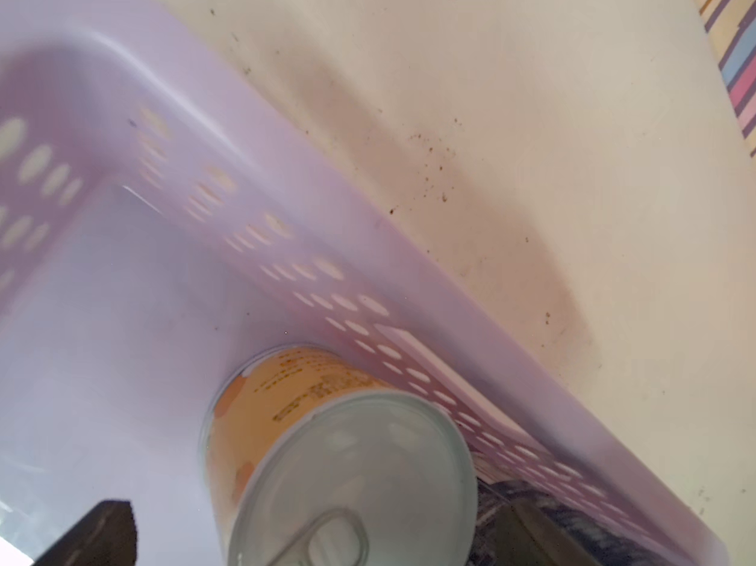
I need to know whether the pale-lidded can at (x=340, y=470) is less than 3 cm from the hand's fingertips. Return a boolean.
True

